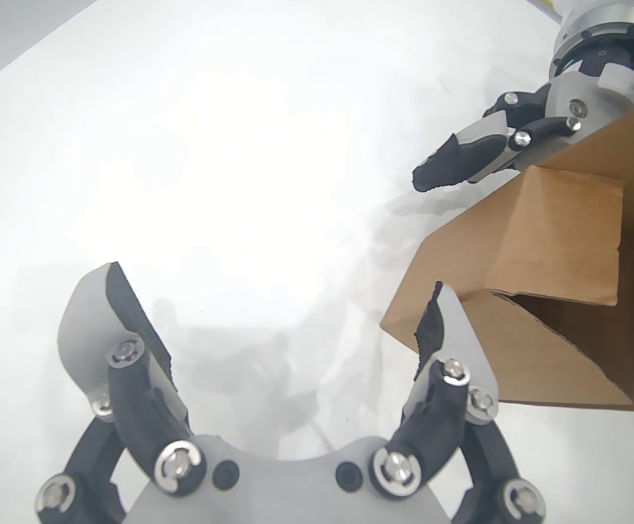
The estimated depth of the carton at pixel (529, 286) from the camera is 108 mm.
From the lens, the surface at (374, 315) is about 179 mm away.
The range from the camera to the surface at (47, 396) is 114 mm.
The surface at (198, 282) is at a depth of 154 mm.
The camera sees the surface at (568, 118) at a depth of 150 mm.
